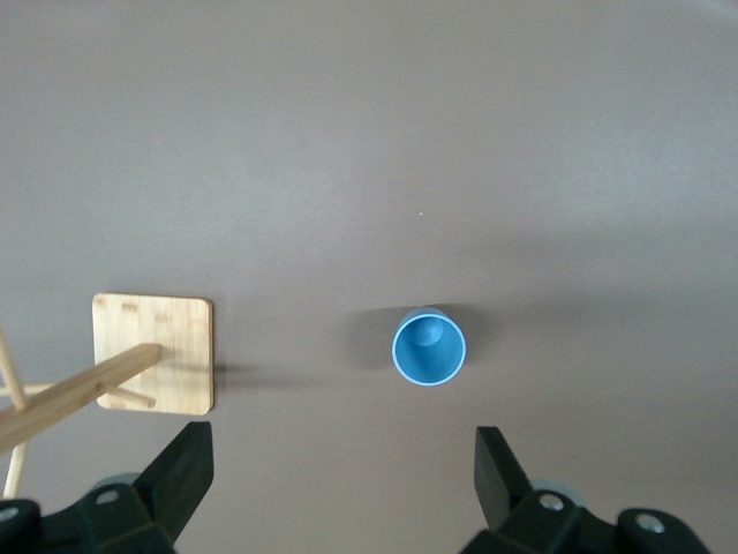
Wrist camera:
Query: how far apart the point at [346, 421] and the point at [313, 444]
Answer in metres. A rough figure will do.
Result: ~0.06 metres
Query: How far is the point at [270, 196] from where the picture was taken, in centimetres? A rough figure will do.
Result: ~57 centimetres
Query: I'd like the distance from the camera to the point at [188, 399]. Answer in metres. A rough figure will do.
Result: ~0.61 metres
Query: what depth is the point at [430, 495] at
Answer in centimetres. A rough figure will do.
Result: ~61 centimetres
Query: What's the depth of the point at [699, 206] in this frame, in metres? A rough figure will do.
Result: ~0.54 metres
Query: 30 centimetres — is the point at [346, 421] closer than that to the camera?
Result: no
